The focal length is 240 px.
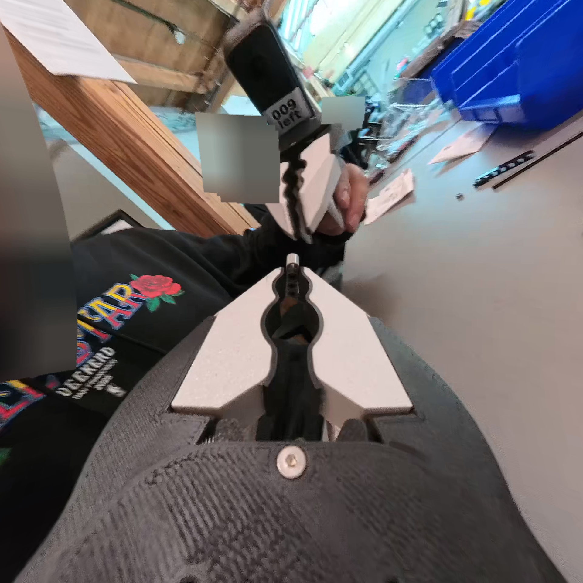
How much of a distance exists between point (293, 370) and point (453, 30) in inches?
53.48

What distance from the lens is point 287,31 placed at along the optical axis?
443.8 cm

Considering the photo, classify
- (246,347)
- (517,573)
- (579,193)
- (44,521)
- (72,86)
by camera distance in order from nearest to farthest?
(517,573), (246,347), (44,521), (579,193), (72,86)

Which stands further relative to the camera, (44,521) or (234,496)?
(44,521)

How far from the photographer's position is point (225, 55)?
19.1cm

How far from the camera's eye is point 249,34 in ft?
0.594

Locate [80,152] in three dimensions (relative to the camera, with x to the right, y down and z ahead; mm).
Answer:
(-2143, -1407, 2482)

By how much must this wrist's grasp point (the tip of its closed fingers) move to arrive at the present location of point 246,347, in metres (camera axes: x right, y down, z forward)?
(-0.015, 0.033, -0.072)

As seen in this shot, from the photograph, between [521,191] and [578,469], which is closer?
[578,469]

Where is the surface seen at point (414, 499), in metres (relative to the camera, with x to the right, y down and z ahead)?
(0.022, 0.038, 0.045)

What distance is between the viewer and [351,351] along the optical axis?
3.13 inches

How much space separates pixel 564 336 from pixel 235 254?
0.413m

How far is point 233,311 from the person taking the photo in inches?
3.83

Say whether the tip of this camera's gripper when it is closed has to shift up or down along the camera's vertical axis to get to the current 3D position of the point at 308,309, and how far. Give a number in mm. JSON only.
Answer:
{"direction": "down", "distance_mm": 22}

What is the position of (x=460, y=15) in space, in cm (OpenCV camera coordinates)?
(58.2, -94.9, 84.2)

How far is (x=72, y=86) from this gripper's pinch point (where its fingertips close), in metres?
0.947

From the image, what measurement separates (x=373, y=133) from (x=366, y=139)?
0.048 m

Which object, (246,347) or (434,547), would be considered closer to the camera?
(434,547)

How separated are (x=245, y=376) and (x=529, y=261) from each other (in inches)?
8.98

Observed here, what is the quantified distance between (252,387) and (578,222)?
258 millimetres

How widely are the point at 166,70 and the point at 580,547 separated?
5404 mm

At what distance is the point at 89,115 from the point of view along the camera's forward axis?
695 millimetres

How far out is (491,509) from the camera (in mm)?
47

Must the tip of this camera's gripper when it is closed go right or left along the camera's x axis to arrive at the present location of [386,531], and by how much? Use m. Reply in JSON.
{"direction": "right", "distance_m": 0.016}

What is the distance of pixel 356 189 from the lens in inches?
9.04

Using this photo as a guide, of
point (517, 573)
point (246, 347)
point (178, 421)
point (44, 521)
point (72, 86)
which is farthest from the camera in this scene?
point (72, 86)

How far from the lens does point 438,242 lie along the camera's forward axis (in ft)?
0.934
